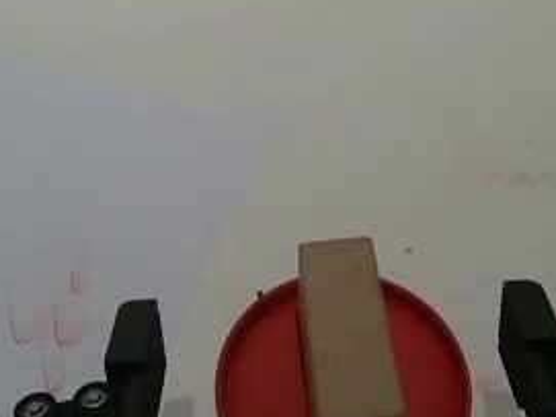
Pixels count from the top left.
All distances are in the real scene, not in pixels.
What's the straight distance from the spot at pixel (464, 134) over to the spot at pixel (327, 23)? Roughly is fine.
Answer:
3 inches
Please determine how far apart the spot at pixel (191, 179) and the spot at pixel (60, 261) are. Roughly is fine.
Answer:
2 inches
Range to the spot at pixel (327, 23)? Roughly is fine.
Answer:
12 inches
